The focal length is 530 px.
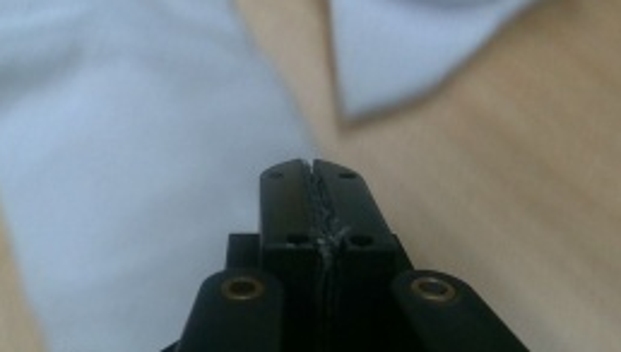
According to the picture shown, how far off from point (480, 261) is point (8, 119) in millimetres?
133

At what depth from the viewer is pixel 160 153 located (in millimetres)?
136

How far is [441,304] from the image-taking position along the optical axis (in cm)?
7.1

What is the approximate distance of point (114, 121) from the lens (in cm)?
13.8

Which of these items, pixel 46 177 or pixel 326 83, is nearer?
pixel 46 177

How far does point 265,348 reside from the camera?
2.38 inches

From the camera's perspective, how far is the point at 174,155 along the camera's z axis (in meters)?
0.135

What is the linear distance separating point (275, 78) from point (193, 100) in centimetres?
2.4

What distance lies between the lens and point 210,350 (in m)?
0.059

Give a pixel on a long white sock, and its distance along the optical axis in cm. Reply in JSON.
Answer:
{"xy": [109, 136], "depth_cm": 13.6}

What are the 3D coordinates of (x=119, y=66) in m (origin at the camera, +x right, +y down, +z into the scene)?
(-0.054, -0.031, 0.143)

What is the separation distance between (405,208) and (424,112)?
0.098 ft

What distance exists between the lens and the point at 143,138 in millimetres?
136

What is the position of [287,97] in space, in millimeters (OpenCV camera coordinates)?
(-7, -22, 148)

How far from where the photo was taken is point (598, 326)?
139 mm

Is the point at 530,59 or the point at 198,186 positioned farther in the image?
the point at 530,59
